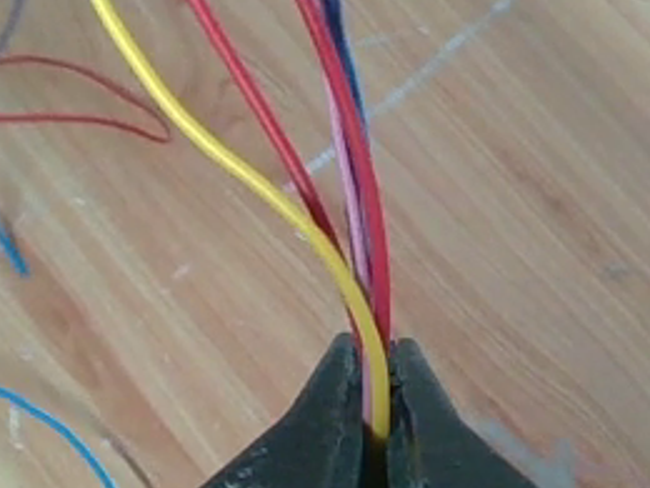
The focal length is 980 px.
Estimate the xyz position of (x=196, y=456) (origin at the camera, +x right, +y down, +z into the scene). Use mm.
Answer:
(-40, 67, 313)

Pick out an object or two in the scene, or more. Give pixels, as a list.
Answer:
- wires (303, 6)

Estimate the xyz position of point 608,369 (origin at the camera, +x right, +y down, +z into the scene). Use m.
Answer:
(0.104, 0.046, 0.351)

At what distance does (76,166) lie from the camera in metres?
0.347

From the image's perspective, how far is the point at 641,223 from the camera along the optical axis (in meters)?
0.380

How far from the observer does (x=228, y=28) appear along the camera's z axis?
38.3 cm

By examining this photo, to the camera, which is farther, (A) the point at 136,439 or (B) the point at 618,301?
(B) the point at 618,301

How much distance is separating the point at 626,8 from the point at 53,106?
0.818 ft

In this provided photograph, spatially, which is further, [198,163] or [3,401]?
[198,163]

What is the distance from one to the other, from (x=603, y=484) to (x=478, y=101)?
15.6 cm

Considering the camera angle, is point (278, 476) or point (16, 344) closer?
point (278, 476)

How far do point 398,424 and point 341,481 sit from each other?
0.92 inches

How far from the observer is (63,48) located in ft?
1.201

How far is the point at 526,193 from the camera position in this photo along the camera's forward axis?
14.82 inches

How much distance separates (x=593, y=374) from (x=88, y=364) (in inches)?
6.96

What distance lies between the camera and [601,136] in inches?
15.53

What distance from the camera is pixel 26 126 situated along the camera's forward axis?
1.150 feet

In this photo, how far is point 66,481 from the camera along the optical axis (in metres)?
0.303
